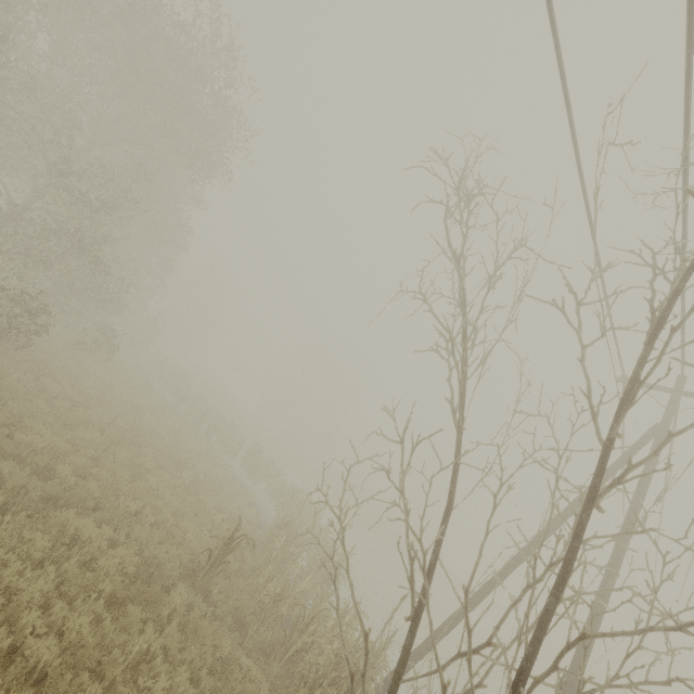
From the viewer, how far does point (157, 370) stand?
28.4m

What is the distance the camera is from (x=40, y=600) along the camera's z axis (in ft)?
17.6

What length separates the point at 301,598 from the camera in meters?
11.1

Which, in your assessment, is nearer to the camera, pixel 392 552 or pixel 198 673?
pixel 198 673

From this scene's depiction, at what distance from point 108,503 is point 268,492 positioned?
1516 cm

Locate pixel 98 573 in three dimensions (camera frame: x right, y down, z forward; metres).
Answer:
(-4.41, 4.00, 6.14)

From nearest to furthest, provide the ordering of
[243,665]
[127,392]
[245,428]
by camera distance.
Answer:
1. [243,665]
2. [127,392]
3. [245,428]

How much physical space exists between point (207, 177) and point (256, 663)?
77.1 ft

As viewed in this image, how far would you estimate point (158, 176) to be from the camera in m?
21.8

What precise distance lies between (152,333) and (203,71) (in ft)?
75.7

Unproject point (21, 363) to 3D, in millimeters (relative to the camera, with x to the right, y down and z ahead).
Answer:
(-11988, 618, 12766)

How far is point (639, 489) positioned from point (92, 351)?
2474cm

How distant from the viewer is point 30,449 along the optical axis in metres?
8.41

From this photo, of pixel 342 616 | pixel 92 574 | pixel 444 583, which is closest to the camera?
pixel 92 574

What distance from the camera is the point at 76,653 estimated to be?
510 cm

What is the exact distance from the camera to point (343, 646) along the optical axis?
14.0 feet

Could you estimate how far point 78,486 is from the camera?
877 cm

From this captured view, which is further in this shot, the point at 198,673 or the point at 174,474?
the point at 174,474

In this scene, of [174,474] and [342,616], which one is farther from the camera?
[174,474]

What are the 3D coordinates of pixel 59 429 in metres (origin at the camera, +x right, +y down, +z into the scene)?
(-8.59, 2.47, 10.35)

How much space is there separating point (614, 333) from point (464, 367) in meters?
6.30

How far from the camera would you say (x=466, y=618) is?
381cm

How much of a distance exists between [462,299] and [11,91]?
20.7 m
